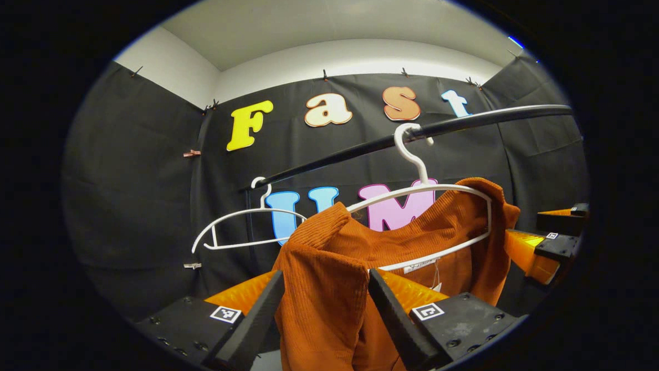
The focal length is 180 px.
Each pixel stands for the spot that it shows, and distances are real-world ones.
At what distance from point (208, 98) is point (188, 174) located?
112.1 centimetres

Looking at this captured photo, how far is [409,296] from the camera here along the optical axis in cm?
8.8

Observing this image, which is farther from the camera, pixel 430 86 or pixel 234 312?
pixel 430 86

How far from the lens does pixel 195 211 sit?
79.2 centimetres

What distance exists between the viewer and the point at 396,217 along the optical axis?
704 mm

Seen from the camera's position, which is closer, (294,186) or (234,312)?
(234,312)

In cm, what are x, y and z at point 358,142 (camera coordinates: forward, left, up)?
(81.2, -13.7, 23.0)

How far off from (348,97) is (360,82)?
166 millimetres

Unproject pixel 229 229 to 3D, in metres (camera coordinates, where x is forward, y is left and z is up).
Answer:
(0.786, 0.514, -0.255)

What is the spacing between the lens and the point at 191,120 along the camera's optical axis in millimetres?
844

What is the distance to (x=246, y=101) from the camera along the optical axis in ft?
3.07

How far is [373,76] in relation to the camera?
888 millimetres

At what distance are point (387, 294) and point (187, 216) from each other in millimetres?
1082

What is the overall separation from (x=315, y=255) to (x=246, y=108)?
109.8cm

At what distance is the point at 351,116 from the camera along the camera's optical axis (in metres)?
0.85

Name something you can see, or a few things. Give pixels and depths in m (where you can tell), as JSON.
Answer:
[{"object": "empty white hanger", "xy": [240, 226]}, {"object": "orange ribbed shirt", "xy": [325, 264], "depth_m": 0.157}, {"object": "black rail", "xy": [468, 120]}]

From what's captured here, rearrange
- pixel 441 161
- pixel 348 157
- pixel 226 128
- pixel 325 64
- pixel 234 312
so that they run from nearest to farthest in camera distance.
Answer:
pixel 234 312
pixel 348 157
pixel 441 161
pixel 226 128
pixel 325 64

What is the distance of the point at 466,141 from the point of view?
739 millimetres
